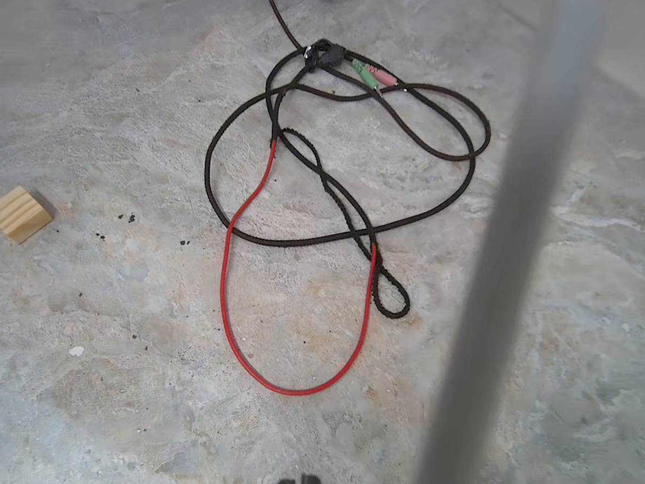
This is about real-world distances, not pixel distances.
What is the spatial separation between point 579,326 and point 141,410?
0.332 metres

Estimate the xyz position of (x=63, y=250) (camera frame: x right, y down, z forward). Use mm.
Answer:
(-196, 7, 262)

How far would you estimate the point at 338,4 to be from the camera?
0.459 m

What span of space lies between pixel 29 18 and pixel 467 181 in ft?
1.499

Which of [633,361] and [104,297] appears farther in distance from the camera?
[633,361]

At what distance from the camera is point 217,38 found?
401 millimetres

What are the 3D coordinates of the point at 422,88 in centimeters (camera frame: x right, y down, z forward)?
(10.1, -14.4, 40.8)

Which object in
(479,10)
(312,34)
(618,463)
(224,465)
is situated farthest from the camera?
(479,10)

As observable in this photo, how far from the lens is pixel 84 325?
0.237m

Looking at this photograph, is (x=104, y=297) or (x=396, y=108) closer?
(x=104, y=297)

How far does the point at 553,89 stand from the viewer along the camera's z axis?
17.21 inches

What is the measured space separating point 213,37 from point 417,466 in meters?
0.418

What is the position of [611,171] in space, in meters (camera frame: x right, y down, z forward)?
(0.279, -0.060, 0.387)

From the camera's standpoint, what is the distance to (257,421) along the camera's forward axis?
0.224 meters

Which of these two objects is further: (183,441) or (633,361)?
(633,361)

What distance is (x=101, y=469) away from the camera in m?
0.197

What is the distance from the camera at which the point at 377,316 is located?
274 millimetres

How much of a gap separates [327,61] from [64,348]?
1.097ft

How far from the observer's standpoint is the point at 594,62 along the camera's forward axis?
0.473m

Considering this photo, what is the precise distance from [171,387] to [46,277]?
0.405ft

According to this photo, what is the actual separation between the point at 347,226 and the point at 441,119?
162 mm

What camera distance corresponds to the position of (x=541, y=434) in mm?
249

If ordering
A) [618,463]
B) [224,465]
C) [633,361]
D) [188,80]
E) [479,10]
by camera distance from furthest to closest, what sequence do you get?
[479,10] > [188,80] > [633,361] > [618,463] > [224,465]
